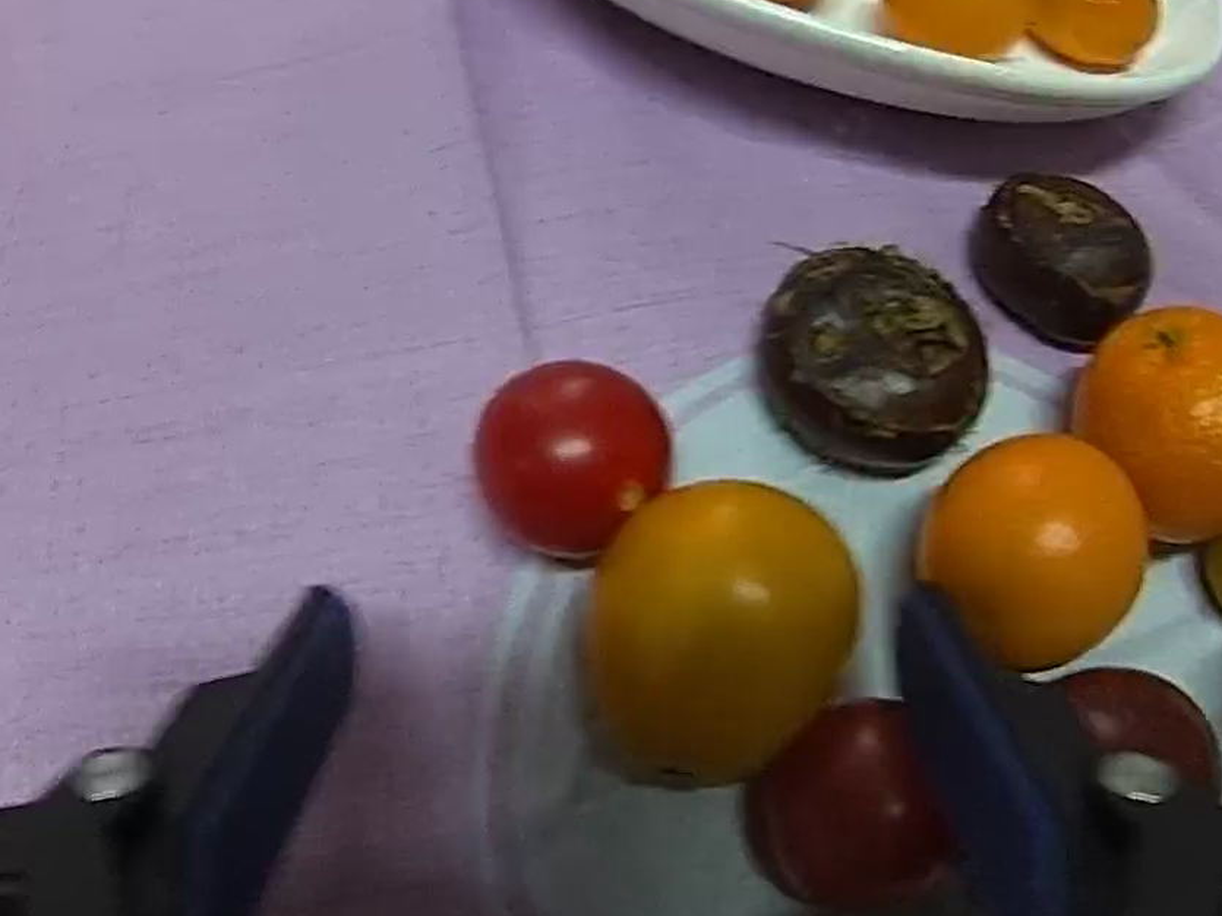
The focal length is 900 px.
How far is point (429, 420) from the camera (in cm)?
14.9
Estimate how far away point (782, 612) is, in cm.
10.6
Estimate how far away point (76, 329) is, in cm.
14.9
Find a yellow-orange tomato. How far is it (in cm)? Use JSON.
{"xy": [720, 629], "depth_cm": 10.5}
